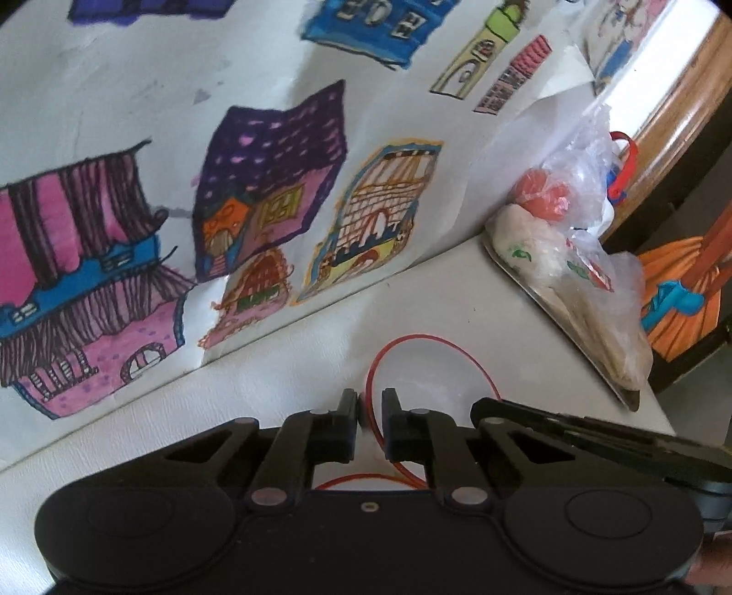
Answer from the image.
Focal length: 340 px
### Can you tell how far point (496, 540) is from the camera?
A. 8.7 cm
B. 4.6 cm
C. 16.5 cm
B. 4.6 cm

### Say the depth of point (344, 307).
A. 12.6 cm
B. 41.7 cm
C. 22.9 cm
C. 22.9 cm

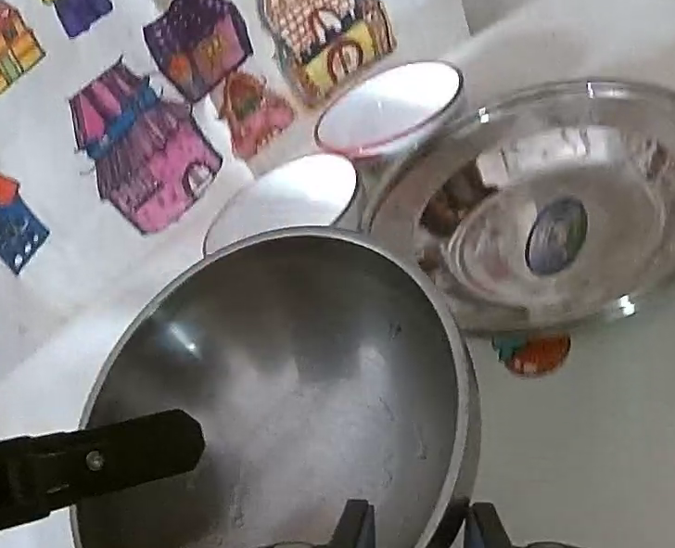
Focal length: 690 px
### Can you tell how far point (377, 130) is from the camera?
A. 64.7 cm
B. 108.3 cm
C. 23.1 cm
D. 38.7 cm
D. 38.7 cm

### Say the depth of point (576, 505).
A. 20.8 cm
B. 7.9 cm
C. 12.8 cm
A. 20.8 cm

